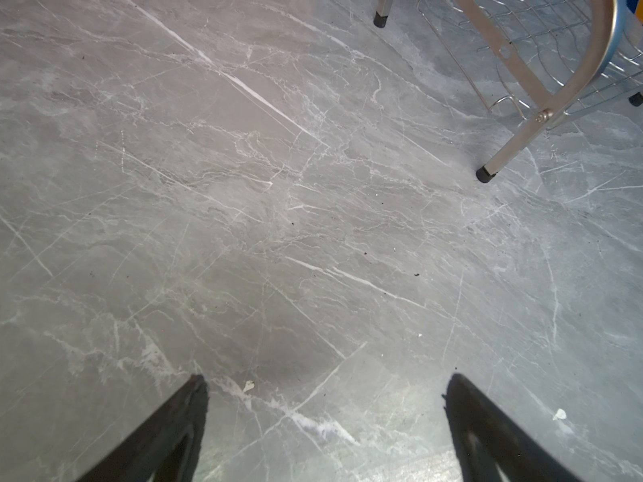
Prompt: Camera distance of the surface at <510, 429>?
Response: That's 6.9 cm.

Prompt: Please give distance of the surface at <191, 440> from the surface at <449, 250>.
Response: 23.4 cm or so.

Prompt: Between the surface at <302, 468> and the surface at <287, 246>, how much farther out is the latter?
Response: Around 4.7 cm deeper.

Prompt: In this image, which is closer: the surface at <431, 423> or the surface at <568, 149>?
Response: Pretty sure it's the surface at <431, 423>.

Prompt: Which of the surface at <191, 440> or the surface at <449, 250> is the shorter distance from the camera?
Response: The surface at <191, 440>, by the look of it.

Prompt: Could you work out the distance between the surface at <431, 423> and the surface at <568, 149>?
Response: 34.0 cm or so.

